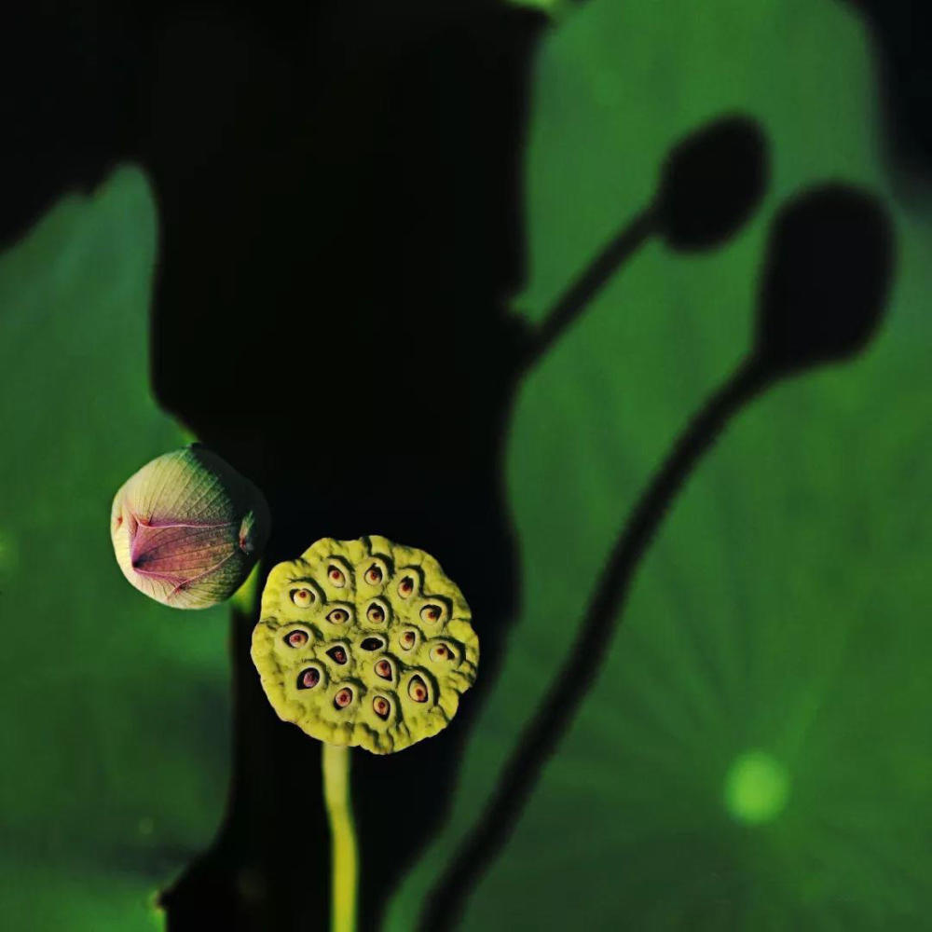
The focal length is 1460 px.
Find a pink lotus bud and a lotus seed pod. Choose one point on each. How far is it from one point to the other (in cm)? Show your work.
Pink lotus bud: pixel (188, 527), depth ≈ 56.3 cm
Lotus seed pod: pixel (365, 643), depth ≈ 58.4 cm
Gap in the image plane ≈ 8.2 cm
Depth gap = 58.4 - 56.3 = 2.1 cm
Straight-line distance = √(gap in the image plane² + depth gap²) = √(8.2² + 2.1²) = 8.5 cm
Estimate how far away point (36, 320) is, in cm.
61.5
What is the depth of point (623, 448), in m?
0.647
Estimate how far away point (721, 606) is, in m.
0.633
